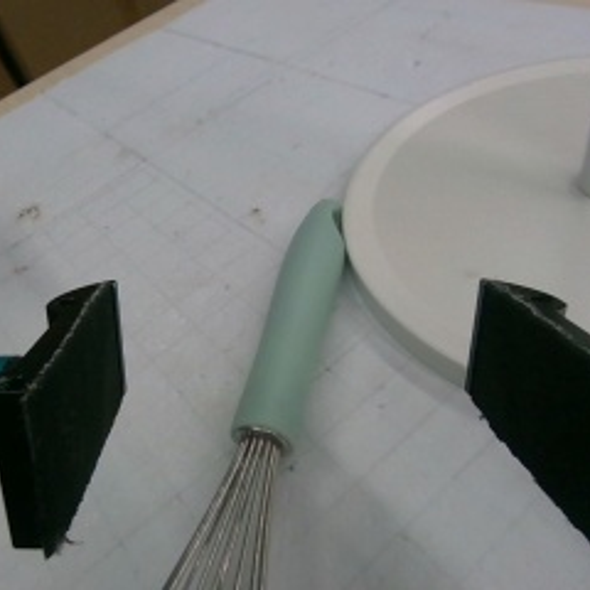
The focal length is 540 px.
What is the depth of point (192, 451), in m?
0.194
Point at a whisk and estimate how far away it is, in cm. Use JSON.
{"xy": [239, 510], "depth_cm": 16.5}
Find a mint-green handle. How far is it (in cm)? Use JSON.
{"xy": [271, 404], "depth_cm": 16.7}
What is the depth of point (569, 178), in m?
0.219
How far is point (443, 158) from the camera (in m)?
0.249
